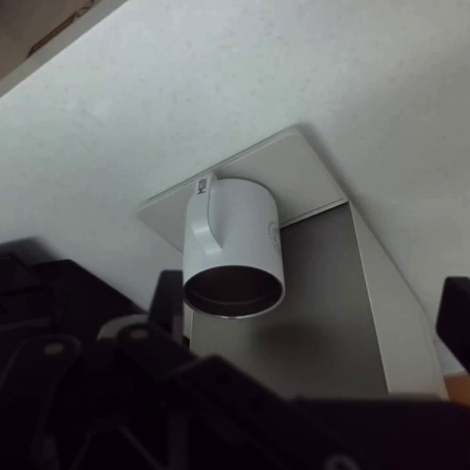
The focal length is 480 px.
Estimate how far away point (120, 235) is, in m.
0.520
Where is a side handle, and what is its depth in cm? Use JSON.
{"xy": [198, 222], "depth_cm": 35.6}
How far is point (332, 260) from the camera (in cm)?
41.8
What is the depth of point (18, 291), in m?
0.535
